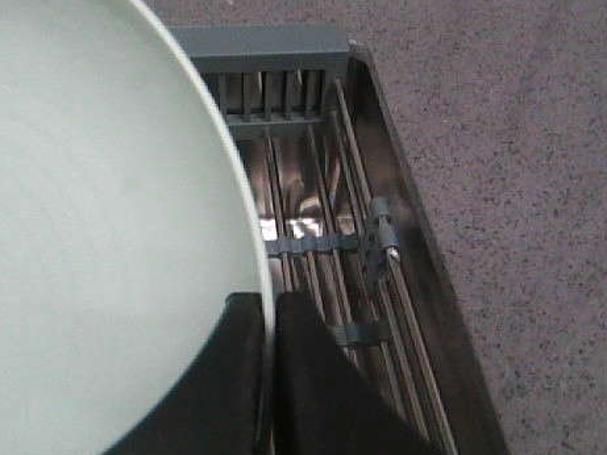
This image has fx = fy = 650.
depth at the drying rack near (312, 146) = 474 mm.
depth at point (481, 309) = 342 mm.
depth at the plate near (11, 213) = 147 mm.
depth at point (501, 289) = 350 mm.
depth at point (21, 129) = 146 mm.
